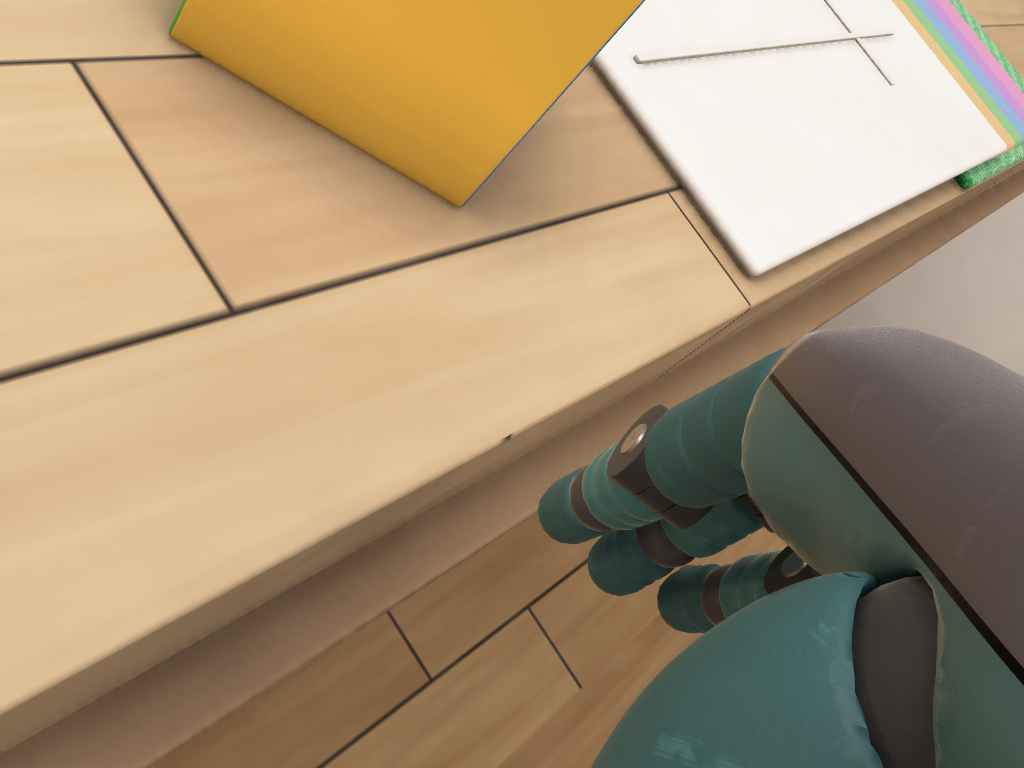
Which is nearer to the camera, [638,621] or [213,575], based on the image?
[213,575]

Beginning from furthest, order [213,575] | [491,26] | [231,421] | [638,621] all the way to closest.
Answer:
[638,621] → [491,26] → [231,421] → [213,575]

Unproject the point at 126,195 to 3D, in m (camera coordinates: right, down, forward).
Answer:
(-0.094, -0.046, 0.239)

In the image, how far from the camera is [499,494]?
0.346 meters

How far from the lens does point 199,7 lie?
10.56 inches

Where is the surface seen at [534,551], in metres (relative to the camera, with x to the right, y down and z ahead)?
(0.030, 0.223, 1.301)

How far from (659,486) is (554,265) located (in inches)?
7.12

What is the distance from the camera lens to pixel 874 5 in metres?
0.693

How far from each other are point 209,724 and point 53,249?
0.402 ft

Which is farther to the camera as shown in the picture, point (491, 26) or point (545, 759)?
point (545, 759)

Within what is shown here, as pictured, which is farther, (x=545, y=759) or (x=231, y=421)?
(x=545, y=759)

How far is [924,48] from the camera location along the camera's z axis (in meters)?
0.711

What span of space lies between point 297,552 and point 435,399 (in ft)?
0.212

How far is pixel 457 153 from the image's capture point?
0.299 meters

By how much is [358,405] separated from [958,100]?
605 mm

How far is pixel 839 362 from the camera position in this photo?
0.370 feet

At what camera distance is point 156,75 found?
26.6cm

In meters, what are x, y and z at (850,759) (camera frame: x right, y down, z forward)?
(0.026, 0.028, 0.074)

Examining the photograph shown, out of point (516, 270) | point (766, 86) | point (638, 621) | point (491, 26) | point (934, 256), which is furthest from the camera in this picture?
point (934, 256)

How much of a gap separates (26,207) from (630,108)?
0.870 ft

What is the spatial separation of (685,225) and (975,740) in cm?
35.1

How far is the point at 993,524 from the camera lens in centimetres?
7.5

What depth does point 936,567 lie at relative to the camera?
0.078 meters
